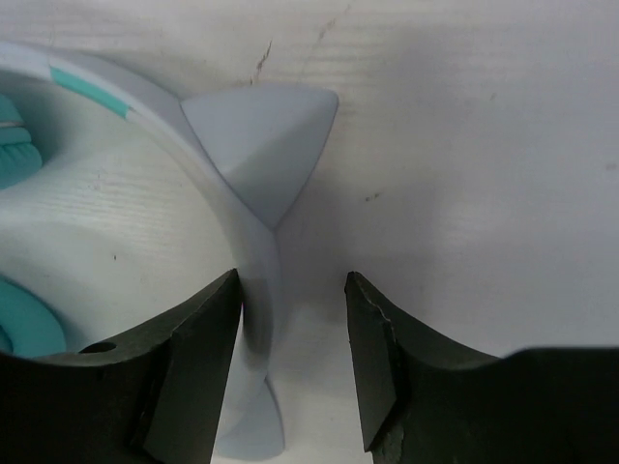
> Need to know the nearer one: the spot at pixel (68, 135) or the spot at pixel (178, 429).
the spot at pixel (178, 429)
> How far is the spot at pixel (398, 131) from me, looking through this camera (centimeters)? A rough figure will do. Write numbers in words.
thirteen centimetres
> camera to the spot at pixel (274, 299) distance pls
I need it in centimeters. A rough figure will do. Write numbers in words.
fifteen centimetres
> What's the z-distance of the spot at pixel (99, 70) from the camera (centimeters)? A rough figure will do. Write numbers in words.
ten centimetres
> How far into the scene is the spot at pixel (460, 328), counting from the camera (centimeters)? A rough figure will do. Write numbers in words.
fifteen centimetres
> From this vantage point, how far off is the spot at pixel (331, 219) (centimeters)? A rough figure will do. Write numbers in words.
fourteen centimetres
